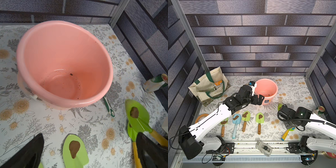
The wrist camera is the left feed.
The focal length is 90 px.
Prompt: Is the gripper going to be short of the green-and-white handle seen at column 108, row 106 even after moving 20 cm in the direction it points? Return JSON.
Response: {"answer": true}

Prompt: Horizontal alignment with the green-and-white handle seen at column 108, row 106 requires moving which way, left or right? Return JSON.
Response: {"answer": "right"}

